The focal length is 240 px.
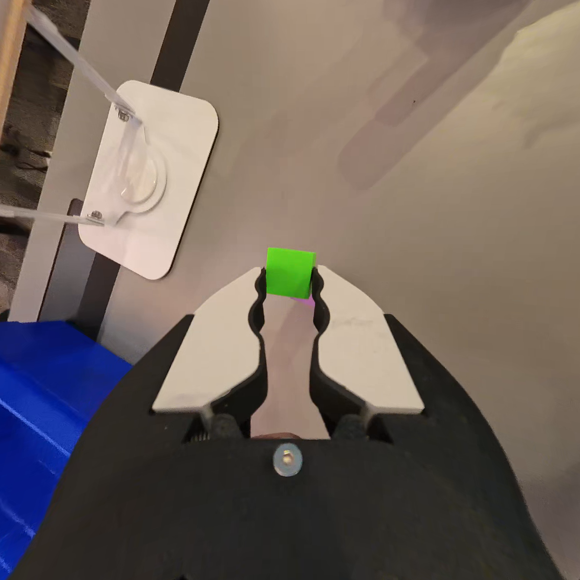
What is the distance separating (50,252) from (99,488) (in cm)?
46.6

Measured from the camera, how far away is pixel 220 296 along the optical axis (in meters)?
0.10

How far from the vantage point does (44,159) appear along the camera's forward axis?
1369 millimetres

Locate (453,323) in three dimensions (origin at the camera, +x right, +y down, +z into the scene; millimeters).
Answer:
(156, 32, 231)

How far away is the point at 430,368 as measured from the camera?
7.2 cm

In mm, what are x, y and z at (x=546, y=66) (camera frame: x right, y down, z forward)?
(216, -188, 205)

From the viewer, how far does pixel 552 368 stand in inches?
8.35

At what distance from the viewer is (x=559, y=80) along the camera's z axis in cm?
20.3

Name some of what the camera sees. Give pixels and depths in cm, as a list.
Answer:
- grey bench (439, 251): 23.2 cm
- blue bin (47, 392): 23.3 cm

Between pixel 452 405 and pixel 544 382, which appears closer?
pixel 452 405

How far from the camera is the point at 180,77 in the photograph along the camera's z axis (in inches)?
11.72

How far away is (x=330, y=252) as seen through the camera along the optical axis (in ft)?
0.85

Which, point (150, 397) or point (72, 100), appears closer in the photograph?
point (150, 397)

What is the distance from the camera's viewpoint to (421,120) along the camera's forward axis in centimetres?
23.1

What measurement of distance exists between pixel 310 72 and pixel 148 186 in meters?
0.23

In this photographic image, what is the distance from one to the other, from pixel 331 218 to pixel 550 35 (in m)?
0.23

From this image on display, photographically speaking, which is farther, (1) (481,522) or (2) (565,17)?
(2) (565,17)

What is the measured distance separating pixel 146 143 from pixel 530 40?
0.40 m
